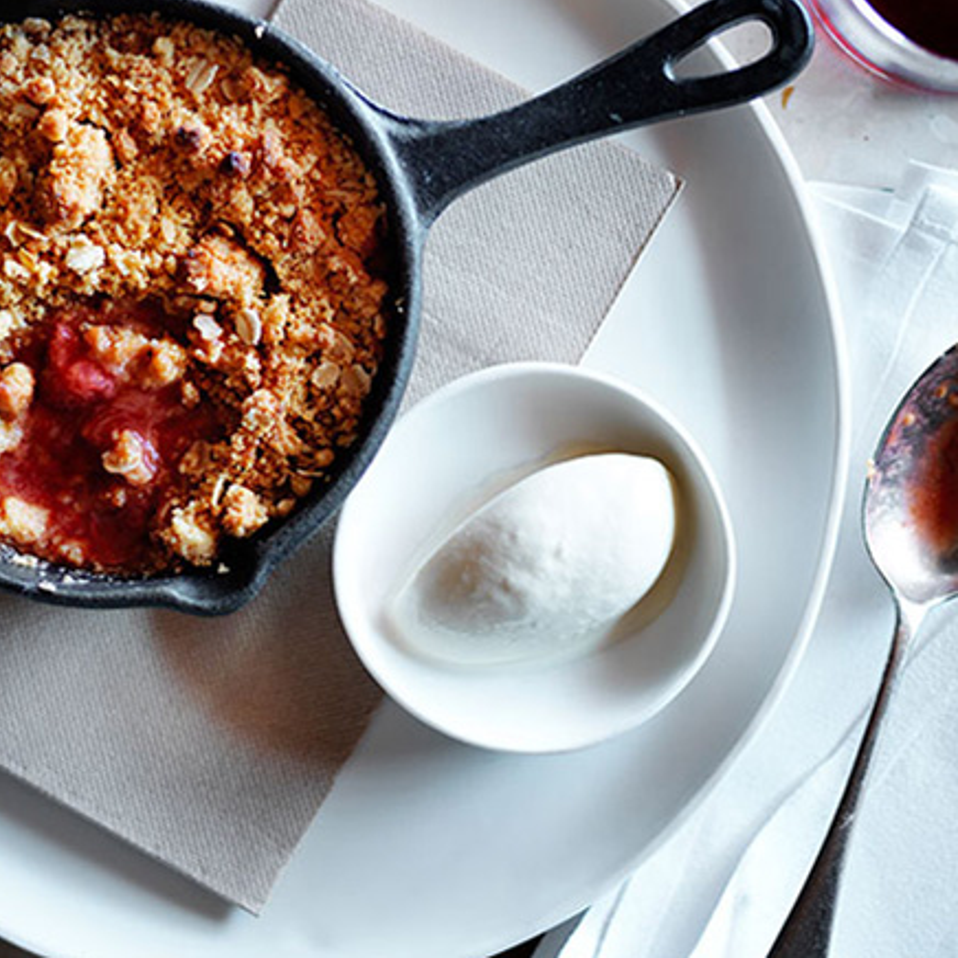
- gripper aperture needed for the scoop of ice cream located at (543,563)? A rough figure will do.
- around 40 millimetres
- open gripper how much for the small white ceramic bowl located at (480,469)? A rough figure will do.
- around 95 millimetres
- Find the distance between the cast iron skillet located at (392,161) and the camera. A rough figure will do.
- around 471 millimetres
